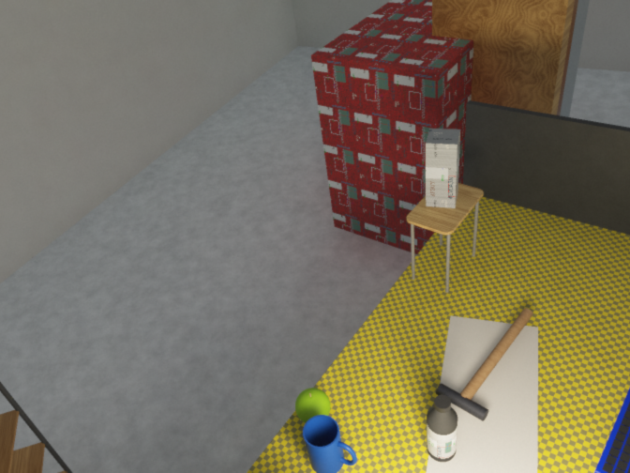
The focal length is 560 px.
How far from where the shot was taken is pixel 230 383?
2.090 m

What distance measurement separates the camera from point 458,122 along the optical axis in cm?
219.1

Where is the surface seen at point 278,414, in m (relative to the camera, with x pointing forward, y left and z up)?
(1.963, 0.125, -0.618)

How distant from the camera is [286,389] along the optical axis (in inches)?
80.17

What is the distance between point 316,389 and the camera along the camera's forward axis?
47.71 inches

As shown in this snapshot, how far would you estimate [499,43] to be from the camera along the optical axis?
202.8cm

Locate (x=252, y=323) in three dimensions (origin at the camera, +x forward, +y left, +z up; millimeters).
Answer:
(2306, 255, -355)

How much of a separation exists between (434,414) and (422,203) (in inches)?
21.97

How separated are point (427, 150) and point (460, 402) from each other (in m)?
0.559

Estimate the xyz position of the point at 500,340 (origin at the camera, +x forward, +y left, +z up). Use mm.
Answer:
(1306, -426, -238)

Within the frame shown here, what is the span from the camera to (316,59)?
2172 mm

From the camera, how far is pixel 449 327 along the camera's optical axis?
1378mm

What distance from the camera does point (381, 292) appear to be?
2.348 meters

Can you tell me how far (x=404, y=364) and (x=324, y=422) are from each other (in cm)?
27.3

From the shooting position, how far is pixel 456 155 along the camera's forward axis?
4.244ft
